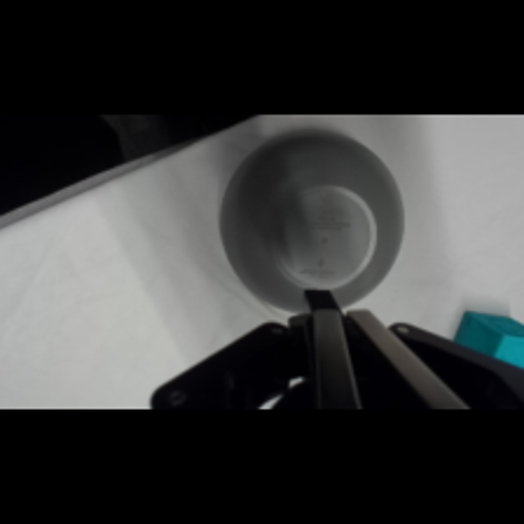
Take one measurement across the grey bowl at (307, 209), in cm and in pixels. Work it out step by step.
Real size ~ 16.2 cm
Opposite edges: (221, 221), (403, 221)
Apparent size = 403 - 221 = 182 px
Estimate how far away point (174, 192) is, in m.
0.27
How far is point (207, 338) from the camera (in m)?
0.31
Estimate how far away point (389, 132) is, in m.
0.26
